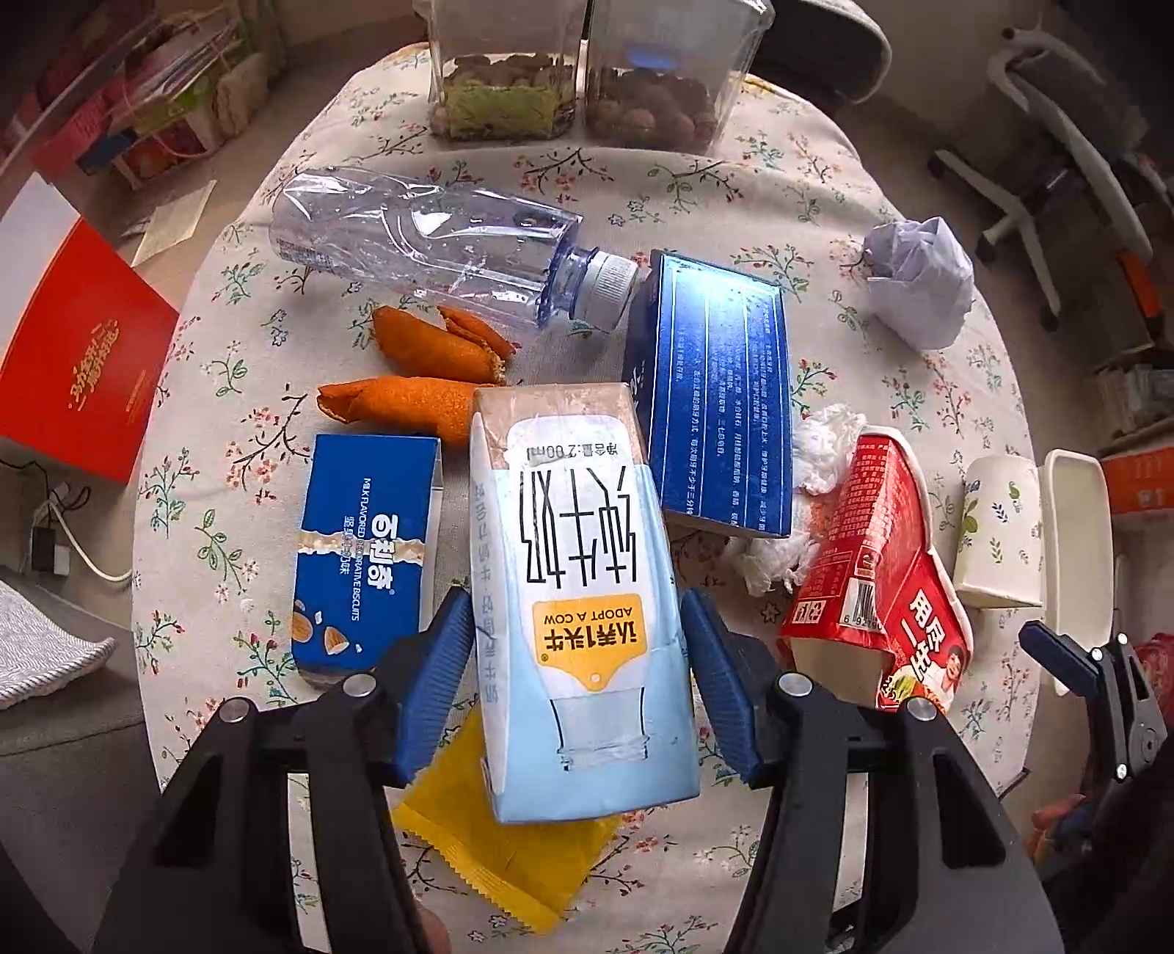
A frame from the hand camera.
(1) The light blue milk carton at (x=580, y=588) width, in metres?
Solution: 0.050 m
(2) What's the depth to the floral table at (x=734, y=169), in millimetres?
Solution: 218 mm
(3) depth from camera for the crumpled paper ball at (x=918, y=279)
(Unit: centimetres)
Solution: 17.4 cm
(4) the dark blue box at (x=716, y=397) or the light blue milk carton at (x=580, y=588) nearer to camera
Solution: the light blue milk carton
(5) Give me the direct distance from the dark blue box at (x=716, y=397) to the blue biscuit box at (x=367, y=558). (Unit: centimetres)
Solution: 13.9 cm
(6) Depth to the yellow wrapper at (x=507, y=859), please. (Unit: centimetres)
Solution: 11.6 cm
